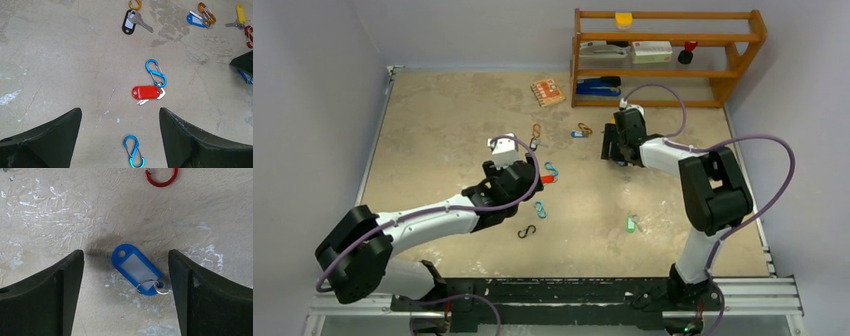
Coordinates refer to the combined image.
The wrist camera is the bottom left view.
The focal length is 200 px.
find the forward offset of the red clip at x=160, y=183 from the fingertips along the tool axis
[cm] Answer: 3.2
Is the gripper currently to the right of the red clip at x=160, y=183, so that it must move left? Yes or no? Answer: no
